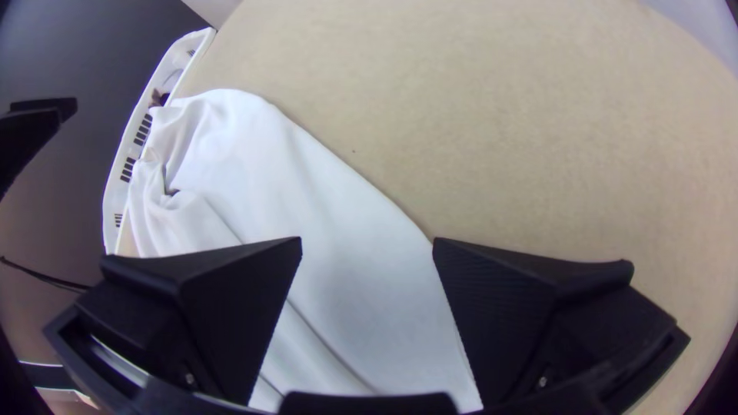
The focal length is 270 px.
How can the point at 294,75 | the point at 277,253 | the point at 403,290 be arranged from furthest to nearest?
the point at 294,75, the point at 403,290, the point at 277,253

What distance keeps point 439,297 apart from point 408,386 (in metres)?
0.052

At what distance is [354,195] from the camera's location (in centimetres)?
14.7

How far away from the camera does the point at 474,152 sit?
14.1 centimetres

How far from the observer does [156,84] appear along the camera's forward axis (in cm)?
56.1

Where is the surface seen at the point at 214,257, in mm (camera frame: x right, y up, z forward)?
(-44, -23, 63)

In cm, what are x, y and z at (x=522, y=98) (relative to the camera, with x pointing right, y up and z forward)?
(9.3, 4.7, 13.7)

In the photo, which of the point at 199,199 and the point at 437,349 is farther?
the point at 199,199

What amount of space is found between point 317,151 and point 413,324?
118 millimetres

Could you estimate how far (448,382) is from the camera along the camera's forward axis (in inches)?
3.83

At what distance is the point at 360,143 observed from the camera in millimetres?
172

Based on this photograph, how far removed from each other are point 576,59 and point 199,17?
4.852 feet

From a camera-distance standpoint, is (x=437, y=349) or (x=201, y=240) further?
(x=201, y=240)

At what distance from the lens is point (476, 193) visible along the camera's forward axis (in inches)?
5.27

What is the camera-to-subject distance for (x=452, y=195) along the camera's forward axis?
0.139 m

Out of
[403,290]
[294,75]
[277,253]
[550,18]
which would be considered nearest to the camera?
[277,253]

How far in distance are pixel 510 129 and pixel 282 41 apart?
0.247 meters

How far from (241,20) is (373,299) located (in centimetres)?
43.6

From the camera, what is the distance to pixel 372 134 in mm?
170

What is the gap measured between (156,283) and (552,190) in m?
0.164

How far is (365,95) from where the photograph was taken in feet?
0.598

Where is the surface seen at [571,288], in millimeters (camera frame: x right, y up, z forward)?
(43, -24, 40)
